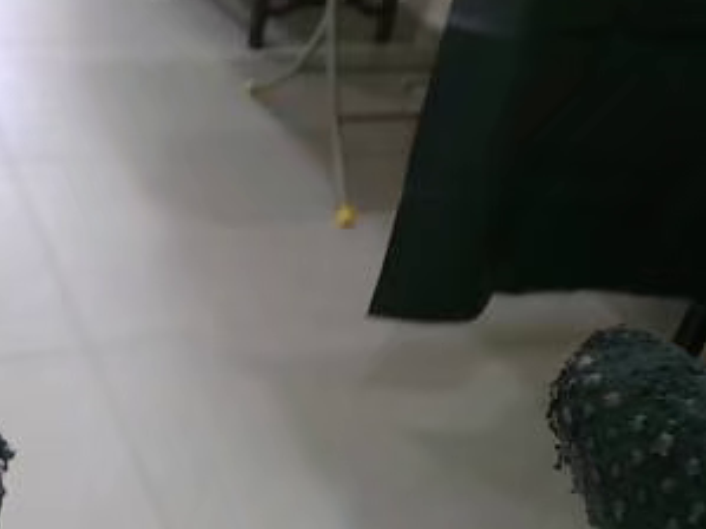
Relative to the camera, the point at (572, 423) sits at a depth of 10 centimeters.
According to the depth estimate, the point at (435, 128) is 103 centimeters from the camera.
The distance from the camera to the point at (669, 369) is 10 centimeters.
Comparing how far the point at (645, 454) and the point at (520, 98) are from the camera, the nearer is the point at (645, 454).
